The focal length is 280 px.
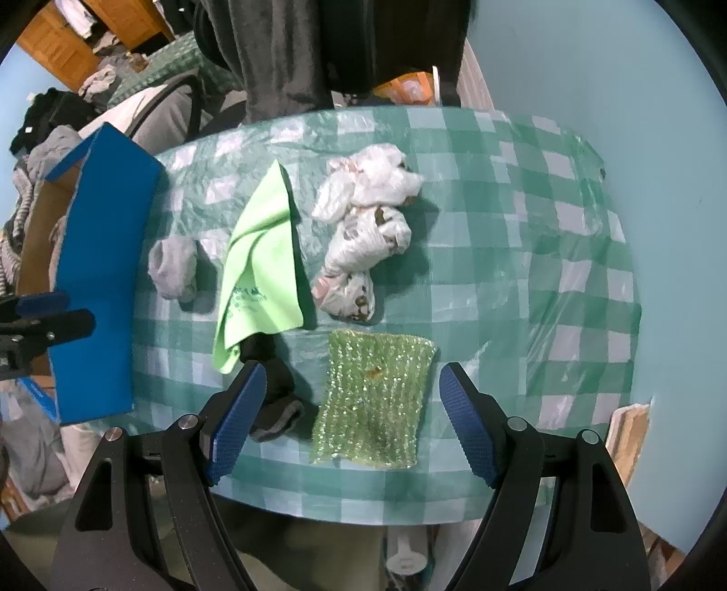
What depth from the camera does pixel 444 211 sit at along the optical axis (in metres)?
0.21

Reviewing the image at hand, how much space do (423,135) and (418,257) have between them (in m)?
0.12

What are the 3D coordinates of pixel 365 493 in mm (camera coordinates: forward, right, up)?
(189, 12, -164)

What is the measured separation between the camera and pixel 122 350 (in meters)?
0.23

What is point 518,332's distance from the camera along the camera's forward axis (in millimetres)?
189

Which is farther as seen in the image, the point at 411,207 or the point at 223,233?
the point at 223,233

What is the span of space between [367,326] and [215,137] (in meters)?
0.28

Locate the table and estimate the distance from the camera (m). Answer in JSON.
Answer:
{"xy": [523, 282], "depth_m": 0.194}

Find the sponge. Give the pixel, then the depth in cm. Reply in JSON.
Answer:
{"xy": [375, 398], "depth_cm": 19.1}

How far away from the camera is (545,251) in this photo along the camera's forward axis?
19.5 centimetres

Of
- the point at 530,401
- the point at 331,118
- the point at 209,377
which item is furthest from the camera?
the point at 331,118

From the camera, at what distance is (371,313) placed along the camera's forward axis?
0.20m

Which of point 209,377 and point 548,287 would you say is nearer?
point 548,287

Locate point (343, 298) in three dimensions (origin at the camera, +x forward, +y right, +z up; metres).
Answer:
(0.193, -0.005, -0.003)

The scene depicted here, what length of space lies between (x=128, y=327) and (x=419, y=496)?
0.34 m

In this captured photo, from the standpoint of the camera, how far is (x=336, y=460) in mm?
198

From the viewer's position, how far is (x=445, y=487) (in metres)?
0.18

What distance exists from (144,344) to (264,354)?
168mm

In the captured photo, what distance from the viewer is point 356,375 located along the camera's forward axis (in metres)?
0.20
